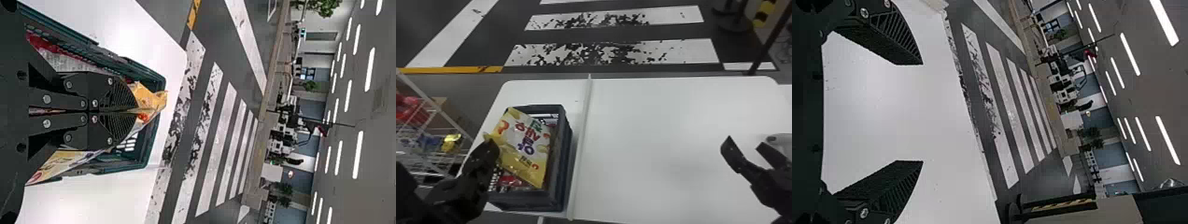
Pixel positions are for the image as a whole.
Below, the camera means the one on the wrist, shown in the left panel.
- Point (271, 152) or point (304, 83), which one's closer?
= point (271, 152)
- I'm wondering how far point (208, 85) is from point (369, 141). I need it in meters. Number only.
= 4.43
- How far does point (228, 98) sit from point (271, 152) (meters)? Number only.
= 6.89
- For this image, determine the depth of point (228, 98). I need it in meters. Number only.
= 3.57
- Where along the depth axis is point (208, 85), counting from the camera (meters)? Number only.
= 2.76
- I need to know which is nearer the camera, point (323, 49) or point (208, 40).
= point (208, 40)
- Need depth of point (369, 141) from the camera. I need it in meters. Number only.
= 4.68
